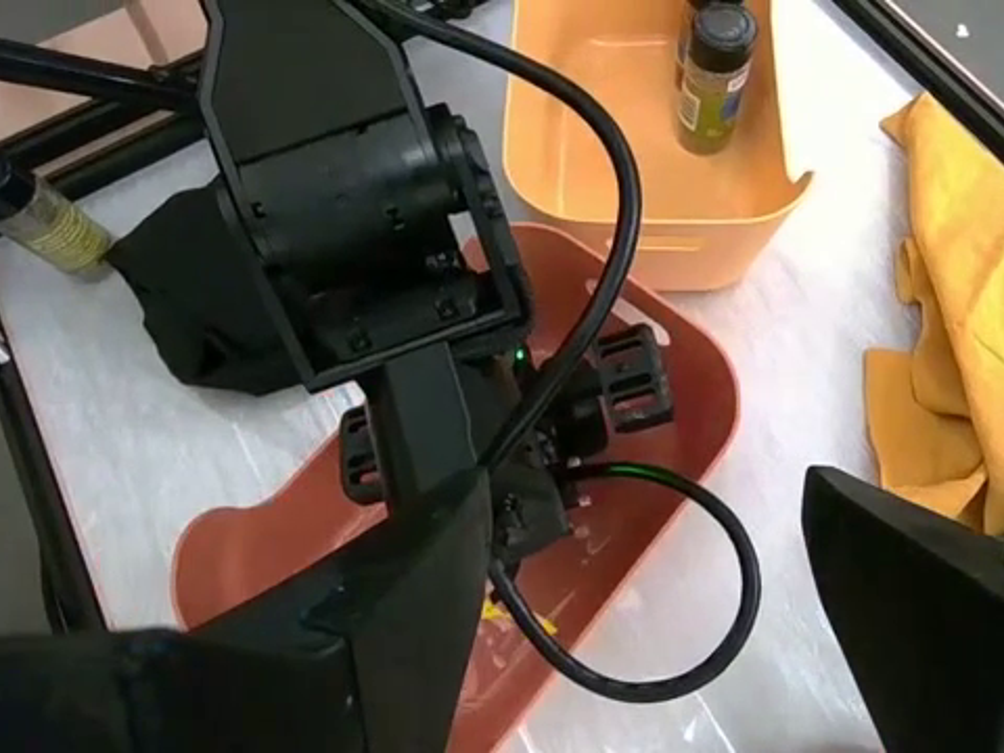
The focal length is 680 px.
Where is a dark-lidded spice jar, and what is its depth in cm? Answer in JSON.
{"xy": [724, 38], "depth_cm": 44.8}
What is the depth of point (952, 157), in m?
0.51
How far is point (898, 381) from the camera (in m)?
0.47
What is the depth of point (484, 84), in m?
0.58
